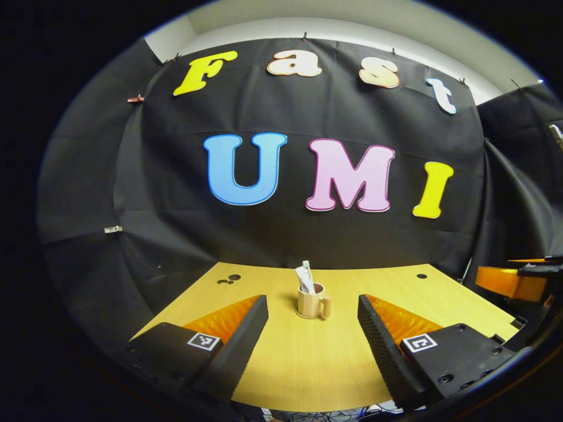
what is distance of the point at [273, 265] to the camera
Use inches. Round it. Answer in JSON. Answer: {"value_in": 32}
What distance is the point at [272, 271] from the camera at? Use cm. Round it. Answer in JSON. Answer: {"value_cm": 78}
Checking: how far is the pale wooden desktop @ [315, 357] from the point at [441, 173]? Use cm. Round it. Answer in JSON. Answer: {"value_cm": 95}
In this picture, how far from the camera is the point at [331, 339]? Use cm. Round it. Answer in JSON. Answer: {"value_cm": 35}
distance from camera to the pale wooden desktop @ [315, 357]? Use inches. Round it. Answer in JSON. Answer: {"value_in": 12}
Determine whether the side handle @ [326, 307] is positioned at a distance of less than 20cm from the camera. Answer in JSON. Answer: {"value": false}
